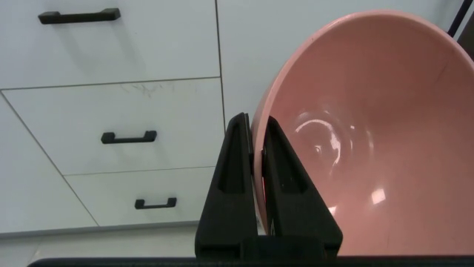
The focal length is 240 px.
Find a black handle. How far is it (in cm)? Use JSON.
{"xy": [52, 17], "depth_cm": 32.9}
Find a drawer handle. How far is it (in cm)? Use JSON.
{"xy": [107, 139], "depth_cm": 46.8}
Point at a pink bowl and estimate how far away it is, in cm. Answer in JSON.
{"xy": [367, 99], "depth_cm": 16.9}
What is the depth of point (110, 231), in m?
0.785
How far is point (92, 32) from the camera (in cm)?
36.1
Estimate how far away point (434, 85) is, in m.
0.153
